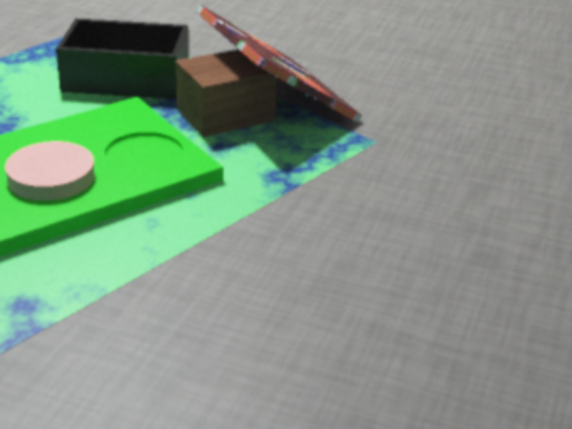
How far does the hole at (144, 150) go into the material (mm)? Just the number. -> 3
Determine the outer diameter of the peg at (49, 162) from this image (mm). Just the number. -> 55
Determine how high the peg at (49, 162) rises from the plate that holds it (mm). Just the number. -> 11
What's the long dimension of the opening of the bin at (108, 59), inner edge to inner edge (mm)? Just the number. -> 83
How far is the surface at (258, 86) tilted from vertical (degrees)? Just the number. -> 0
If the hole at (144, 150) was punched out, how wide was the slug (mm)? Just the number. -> 52
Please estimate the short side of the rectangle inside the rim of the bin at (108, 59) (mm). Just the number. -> 52
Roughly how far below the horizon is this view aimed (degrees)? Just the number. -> 34
